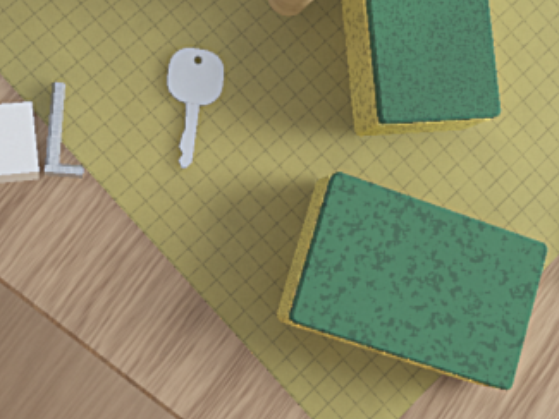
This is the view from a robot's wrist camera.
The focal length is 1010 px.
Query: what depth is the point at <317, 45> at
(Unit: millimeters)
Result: 479 millimeters
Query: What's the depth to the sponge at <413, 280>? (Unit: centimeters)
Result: 45 centimeters
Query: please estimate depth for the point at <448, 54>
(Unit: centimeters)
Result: 45 centimeters
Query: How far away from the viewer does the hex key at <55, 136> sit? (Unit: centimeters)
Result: 44 centimeters
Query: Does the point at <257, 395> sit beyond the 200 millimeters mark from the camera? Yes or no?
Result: yes
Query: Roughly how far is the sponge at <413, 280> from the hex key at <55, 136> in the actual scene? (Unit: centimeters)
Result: 17 centimeters
